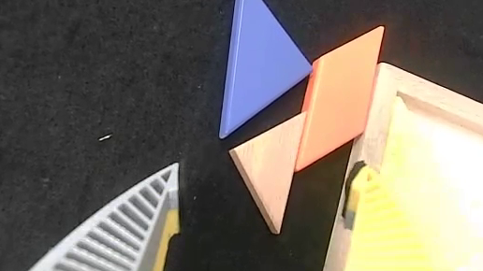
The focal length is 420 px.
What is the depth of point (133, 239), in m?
0.103
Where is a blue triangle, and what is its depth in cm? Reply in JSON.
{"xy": [266, 62], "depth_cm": 16.5}
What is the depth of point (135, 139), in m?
0.156
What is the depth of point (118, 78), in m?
0.160
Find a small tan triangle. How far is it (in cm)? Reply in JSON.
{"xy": [266, 159], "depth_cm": 15.6}
